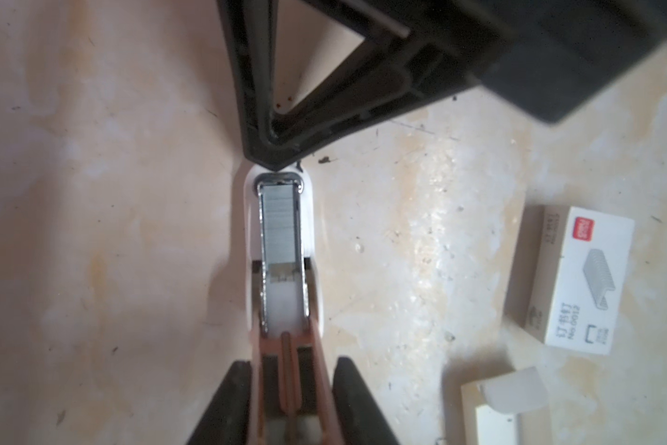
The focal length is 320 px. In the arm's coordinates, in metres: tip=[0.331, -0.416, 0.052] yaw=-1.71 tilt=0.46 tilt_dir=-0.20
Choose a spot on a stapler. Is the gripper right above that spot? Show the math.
Stapler: pixel (280, 309)
Going straight down, the gripper lands at: (285, 323)
Offset right in the picture ≈ -0.002 m
Offset up in the picture ≈ 0.014 m
Picture right, in the arm's axes = (cos(yaw), sin(yaw)) = (cos(-1.71), sin(-1.71)) = (-0.139, -0.990)
Picture up, in the arm's axes = (-sin(yaw), cos(yaw)) = (0.990, -0.139)
Move = offset right × picture right + offset up × picture up = -0.002 × (-0.139, -0.990) + 0.014 × (0.990, -0.139) = (0.014, 0.000) m
Target = tip + move = (0.331, -0.416) + (0.014, 0.000) = (0.345, -0.416) m
Length of the move = √(0.014² + 0.000²) = 0.014 m
Lined up (within 0.02 m)? 0.014 < 0.02, so yes
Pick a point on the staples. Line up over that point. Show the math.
Staples: pixel (278, 226)
Going straight down, the gripper lands at: (285, 323)
Offset right in the picture ≈ -0.003 m
Offset up in the picture ≈ 0.040 m
Picture right, in the arm's axes = (cos(yaw), sin(yaw)) = (cos(-1.71), sin(-1.71)) = (-0.139, -0.990)
Picture up, in the arm's axes = (-sin(yaw), cos(yaw)) = (0.990, -0.139)
Move = offset right × picture right + offset up × picture up = -0.003 × (-0.139, -0.990) + 0.040 × (0.990, -0.139) = (0.040, -0.003) m
Target = tip + move = (0.331, -0.416) + (0.040, -0.003) = (0.371, -0.419) m
Length of the move = √(0.040² + (-0.003)²) = 0.040 m
Already lined up (within 0.02 m)? 0.040 ≥ 0.02, so no
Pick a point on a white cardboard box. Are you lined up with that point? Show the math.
White cardboard box: pixel (576, 279)
Going straight down, the gripper lands at: (285, 323)
Offset right in the picture ≈ 0.119 m
Offset up in the picture ≈ 0.019 m
Picture right, in the arm's axes = (cos(yaw), sin(yaw)) = (cos(-1.71), sin(-1.71)) = (-0.139, -0.990)
Picture up, in the arm's axes = (-sin(yaw), cos(yaw)) = (0.990, -0.139)
Move = offset right × picture right + offset up × picture up = 0.119 × (-0.139, -0.990) + 0.019 × (0.990, -0.139) = (0.002, -0.120) m
Target = tip + move = (0.331, -0.416) + (0.002, -0.120) = (0.333, -0.536) m
Length of the move = √(0.002² + (-0.120)²) = 0.120 m
Lined up (within 0.02 m)? 0.120 ≥ 0.02, so no
